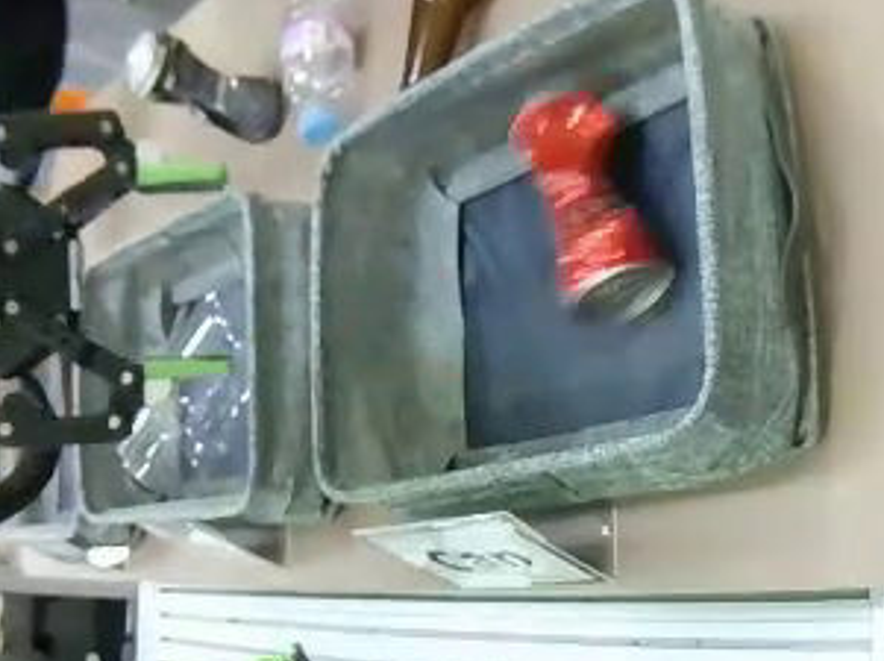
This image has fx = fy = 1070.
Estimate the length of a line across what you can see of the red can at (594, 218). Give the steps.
True size ~ 12.5 cm
Edge pixels: (549, 98), (631, 318)
Apparent size = sqrt((631 - 549)**2 + (318 - 98)**2) = 235 px
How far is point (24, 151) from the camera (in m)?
0.39
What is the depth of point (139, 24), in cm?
231.1
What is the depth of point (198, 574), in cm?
87.3
